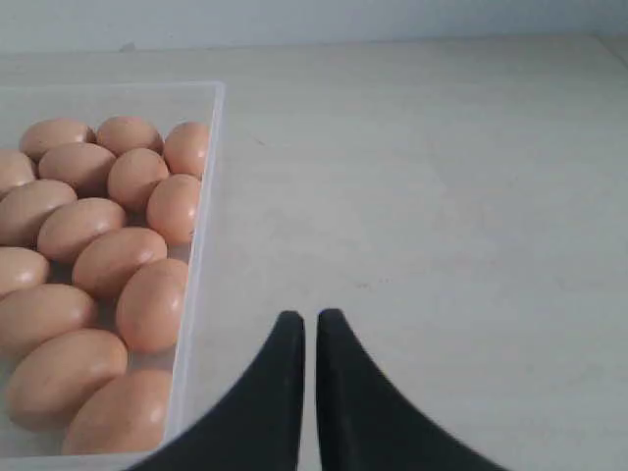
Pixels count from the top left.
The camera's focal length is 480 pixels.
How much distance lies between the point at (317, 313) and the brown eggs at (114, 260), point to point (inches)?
5.0
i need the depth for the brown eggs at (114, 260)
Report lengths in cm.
29.1
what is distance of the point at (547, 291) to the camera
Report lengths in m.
0.314
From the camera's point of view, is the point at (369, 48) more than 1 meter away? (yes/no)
no
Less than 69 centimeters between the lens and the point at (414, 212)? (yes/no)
yes
